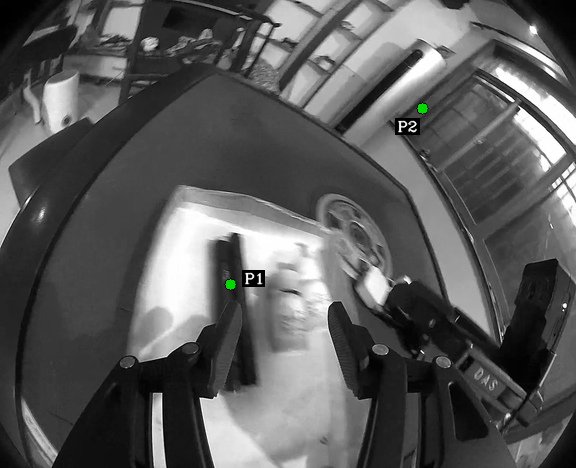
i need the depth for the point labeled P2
145.9 centimetres
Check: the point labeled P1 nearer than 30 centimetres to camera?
yes
